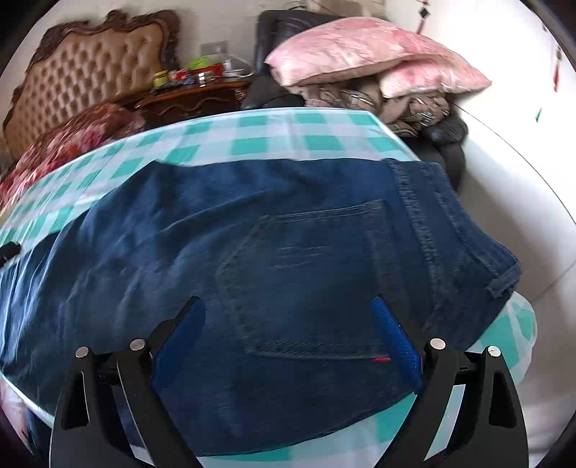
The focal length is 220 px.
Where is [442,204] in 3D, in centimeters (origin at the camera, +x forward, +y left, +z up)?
(17.7, -14.8, 3.3)

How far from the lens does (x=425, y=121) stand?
61.7 cm

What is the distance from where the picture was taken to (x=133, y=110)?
2.880ft

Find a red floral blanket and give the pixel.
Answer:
(64,143)

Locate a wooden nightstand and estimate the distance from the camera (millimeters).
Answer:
(194, 97), 812 millimeters

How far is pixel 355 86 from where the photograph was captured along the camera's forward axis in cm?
59.2

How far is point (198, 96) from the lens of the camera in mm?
817

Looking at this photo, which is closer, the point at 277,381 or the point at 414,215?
the point at 277,381

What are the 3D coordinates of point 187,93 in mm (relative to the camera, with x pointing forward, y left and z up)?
(791, 475, 676)

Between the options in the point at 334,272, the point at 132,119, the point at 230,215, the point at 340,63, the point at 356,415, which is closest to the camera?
the point at 356,415

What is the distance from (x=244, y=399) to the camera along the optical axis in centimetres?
10.4

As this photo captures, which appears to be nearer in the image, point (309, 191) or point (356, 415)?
point (356, 415)

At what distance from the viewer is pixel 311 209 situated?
0.190 m

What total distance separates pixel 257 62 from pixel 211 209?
3.627ft

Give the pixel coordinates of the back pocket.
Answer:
[306,284]

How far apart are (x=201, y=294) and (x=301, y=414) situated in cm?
10.5

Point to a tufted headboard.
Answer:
(90, 68)

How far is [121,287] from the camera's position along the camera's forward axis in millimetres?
148

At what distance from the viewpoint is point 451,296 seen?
0.133 metres

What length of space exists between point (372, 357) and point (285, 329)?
0.192 feet

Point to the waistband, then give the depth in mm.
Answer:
(462, 226), 163 mm

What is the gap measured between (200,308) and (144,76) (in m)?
1.529
